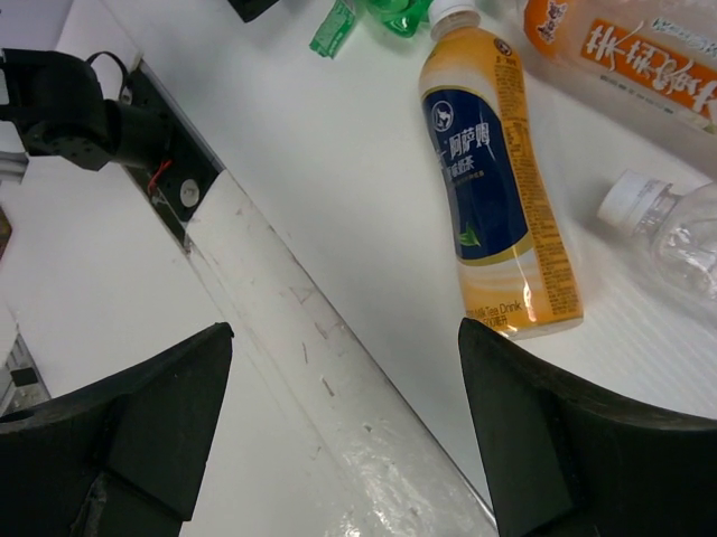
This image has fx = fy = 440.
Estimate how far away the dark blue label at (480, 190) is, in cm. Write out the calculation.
Real span ≈ 9.6 cm
Edge pixels: (457, 89), (495, 253)
Apparent span = √((495 - 457)² + (253 - 89)²) = 168 px
Depth = focal length × real span / apparent span = 440 × 9.6 / 168 = 25.1 cm
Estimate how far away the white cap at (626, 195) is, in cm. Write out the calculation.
Real span ≈ 2.0 cm
Edge pixels: (614, 186), (646, 210)
Apparent span = √((646 - 614)² + (210 - 186)²) = 40 px
Depth = focal length × real span / apparent span = 440 × 2.0 / 40 = 22.0 cm
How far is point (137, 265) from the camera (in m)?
0.54
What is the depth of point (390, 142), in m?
0.34
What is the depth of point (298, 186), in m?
0.40
